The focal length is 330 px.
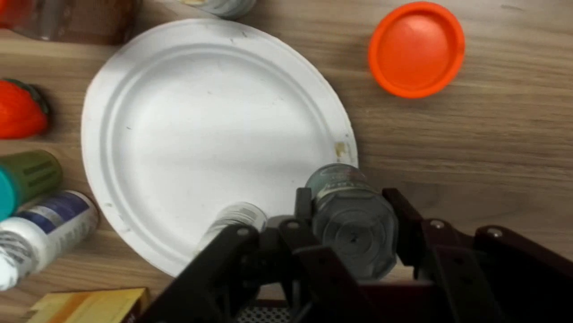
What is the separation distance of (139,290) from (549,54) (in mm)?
389

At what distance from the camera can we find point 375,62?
0.18 metres

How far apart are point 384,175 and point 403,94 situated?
90 millimetres

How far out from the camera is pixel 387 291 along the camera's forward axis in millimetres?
93

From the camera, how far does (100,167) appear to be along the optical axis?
270 millimetres

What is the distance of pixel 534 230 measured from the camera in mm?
261

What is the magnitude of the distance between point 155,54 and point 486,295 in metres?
0.23

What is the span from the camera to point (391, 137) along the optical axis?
25.2 cm

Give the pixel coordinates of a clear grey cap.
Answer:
(353, 237)

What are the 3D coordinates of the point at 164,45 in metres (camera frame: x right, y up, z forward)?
(-0.086, 0.082, 0.229)

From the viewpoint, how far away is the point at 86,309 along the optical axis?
0.30 metres

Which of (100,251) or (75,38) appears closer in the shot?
(75,38)

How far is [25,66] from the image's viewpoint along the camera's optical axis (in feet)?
0.88

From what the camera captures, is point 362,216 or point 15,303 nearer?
point 362,216

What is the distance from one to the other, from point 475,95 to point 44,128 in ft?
1.10

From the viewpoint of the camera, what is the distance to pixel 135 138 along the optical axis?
274mm

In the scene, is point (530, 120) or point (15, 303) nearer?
point (530, 120)

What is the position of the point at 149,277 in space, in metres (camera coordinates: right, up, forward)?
(-0.135, -0.111, 0.321)
